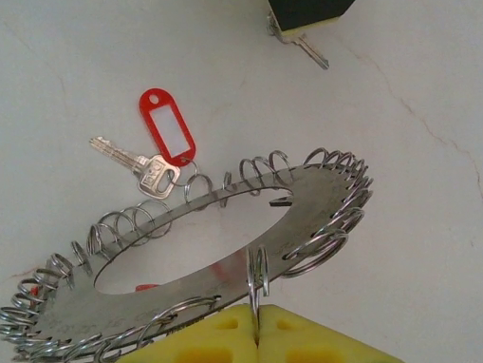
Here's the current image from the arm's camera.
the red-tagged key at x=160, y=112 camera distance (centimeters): 22.3
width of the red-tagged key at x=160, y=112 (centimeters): 2.2
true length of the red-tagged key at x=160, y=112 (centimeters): 4.9
